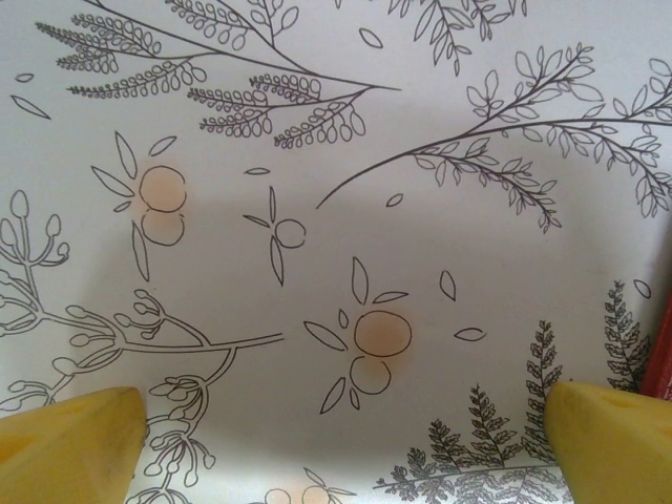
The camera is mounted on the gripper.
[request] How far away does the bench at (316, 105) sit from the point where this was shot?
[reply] about 87 mm
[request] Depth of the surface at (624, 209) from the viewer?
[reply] about 88 mm
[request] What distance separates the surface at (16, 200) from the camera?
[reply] about 90 mm
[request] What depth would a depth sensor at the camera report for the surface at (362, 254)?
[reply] about 90 mm
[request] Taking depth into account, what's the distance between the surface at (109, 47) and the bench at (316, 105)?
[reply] about 46 mm
